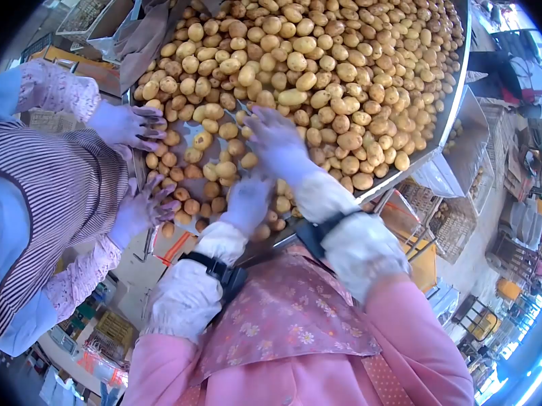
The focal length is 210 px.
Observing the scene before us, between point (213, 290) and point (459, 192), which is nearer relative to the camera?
point (213, 290)

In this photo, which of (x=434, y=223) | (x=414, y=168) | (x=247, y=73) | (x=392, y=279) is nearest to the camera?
(x=392, y=279)

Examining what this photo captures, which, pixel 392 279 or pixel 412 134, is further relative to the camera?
pixel 412 134

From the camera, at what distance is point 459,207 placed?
938mm

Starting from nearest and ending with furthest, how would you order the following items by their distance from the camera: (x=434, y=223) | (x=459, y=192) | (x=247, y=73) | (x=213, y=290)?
(x=213, y=290)
(x=247, y=73)
(x=459, y=192)
(x=434, y=223)

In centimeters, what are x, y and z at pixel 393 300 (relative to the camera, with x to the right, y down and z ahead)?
(16.0, 12.7, 21.6)

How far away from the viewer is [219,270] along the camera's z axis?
0.33 metres

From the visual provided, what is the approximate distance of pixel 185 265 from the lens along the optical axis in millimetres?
301

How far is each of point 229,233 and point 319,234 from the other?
0.16 metres

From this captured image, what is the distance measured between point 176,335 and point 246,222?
0.25m

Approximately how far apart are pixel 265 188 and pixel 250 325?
0.29 meters

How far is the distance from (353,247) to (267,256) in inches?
10.64

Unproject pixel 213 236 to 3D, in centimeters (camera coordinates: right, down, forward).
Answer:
(-10.1, 5.8, 35.3)

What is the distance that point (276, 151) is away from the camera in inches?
14.21

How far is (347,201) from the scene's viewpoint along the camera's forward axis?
321 millimetres

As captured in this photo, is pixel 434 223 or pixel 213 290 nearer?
pixel 213 290

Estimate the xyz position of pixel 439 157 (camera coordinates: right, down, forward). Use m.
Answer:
(0.533, -0.154, 0.488)

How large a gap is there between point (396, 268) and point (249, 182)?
334 mm

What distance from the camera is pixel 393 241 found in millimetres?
279

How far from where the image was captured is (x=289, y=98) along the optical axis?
0.41 metres

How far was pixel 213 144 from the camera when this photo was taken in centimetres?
49.2

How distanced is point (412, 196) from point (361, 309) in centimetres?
101.6

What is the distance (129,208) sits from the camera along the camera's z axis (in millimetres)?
382
